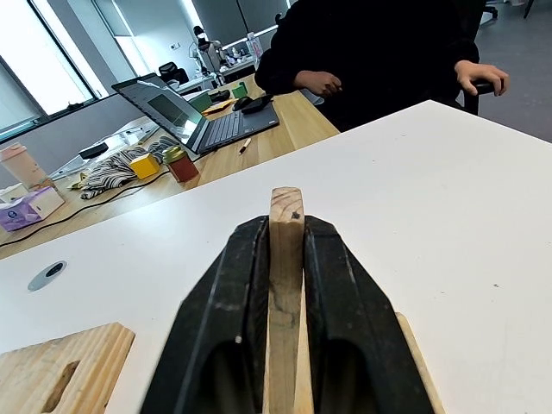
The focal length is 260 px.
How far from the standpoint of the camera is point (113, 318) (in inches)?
10.90

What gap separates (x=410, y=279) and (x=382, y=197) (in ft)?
0.386

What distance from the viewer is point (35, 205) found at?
2.280ft

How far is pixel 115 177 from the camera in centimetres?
73.1

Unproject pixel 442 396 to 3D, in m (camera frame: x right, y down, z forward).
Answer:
(0.087, 0.098, 0.142)

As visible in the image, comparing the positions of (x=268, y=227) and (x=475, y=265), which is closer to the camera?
(x=268, y=227)

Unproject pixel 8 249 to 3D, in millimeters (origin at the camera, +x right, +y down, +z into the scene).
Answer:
(-637, 79, 602)

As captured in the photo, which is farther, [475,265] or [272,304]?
[475,265]

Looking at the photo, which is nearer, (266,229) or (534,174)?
(266,229)

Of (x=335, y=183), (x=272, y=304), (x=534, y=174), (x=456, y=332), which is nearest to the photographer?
(x=272, y=304)

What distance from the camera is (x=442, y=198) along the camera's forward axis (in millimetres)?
267

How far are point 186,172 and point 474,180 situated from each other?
51.5 centimetres

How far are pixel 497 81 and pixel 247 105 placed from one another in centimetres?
74.3

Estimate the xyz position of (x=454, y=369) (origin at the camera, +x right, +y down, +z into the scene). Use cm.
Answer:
(9.9, 8.8, 15.0)

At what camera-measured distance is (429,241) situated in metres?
0.229

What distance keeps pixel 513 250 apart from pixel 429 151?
183 millimetres

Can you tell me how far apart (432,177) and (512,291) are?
0.157 meters

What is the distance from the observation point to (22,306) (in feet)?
1.164

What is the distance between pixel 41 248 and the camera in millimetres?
495

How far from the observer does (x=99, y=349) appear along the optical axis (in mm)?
218

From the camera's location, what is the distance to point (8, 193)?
2.626 feet

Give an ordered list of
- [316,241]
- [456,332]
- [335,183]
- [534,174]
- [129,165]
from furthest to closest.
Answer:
[129,165]
[335,183]
[534,174]
[456,332]
[316,241]

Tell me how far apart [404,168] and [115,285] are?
15.36 inches
